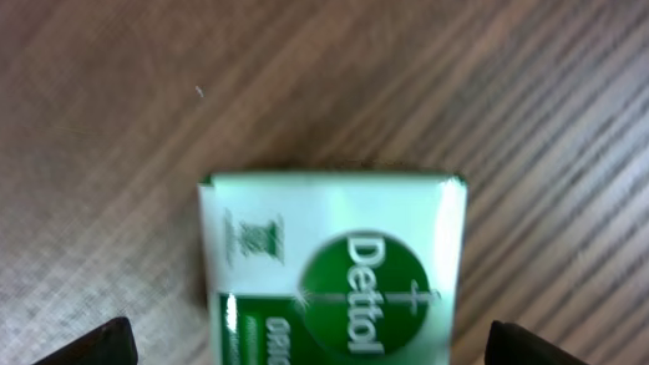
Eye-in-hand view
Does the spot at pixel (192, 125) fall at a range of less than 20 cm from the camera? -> Yes
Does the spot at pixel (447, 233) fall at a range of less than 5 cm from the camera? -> No
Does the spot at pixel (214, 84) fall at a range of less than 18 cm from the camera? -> Yes
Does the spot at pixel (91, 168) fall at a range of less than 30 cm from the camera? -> Yes
